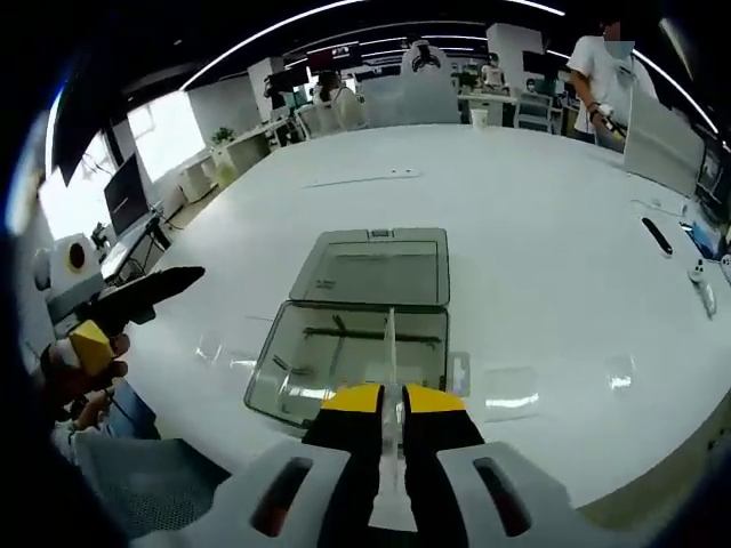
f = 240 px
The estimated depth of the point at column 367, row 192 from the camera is 47.7 centimeters.
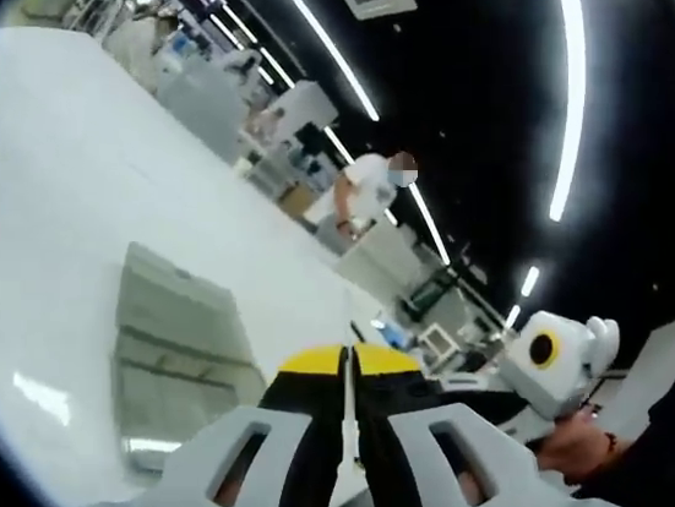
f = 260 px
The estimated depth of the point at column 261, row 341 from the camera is 39.3 centimeters.
